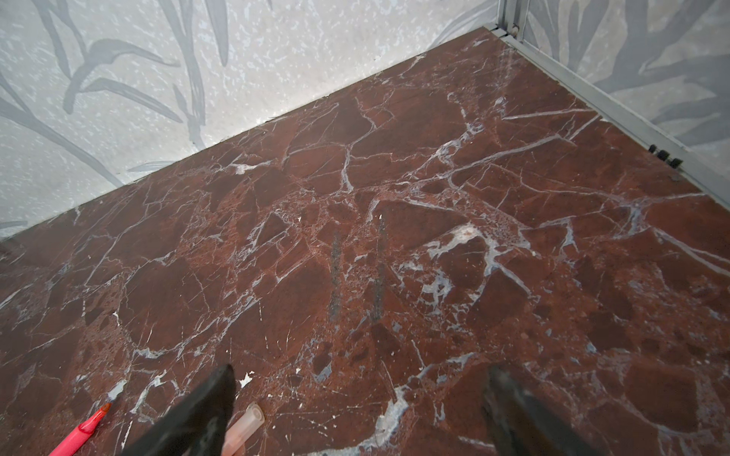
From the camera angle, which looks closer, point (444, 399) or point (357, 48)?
point (444, 399)

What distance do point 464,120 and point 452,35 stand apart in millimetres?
238

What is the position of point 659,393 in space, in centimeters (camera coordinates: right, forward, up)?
(18.2, 15.3, -9.1)

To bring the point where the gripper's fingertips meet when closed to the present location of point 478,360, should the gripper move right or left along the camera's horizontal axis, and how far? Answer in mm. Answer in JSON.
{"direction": "right", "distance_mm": 92}

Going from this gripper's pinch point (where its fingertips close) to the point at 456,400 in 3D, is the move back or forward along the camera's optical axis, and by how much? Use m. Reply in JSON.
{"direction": "forward", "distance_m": 0.086}

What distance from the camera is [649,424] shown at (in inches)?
5.83

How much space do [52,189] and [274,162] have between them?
0.517 metres

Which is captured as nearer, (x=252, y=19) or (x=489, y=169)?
(x=489, y=169)

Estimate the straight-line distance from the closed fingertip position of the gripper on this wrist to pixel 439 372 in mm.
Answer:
126

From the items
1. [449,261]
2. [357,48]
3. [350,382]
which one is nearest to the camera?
[350,382]

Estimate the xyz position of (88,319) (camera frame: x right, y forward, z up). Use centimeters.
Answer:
(-35.3, 33.9, -11.0)

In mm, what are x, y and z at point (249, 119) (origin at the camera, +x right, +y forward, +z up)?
(-204, 495, 200)

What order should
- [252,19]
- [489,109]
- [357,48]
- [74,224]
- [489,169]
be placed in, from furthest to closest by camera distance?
[74,224] → [357,48] → [252,19] → [489,109] → [489,169]

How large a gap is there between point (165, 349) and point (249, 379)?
0.117 meters

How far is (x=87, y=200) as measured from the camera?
560 mm

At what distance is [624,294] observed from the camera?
18.2cm

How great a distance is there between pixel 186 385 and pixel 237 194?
231 millimetres

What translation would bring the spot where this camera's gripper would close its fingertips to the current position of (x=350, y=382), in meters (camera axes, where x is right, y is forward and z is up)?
(-0.003, 0.112, -0.064)

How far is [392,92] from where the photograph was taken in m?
0.394

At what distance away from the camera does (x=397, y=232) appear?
10.41 inches

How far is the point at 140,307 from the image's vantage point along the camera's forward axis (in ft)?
1.052

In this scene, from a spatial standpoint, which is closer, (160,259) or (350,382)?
(350,382)

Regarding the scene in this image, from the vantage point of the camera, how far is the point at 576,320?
0.183m

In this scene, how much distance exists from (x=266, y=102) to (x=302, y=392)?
456 millimetres

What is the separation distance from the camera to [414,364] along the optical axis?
199 millimetres

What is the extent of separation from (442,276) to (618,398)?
0.407 ft

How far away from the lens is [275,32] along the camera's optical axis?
1.336ft
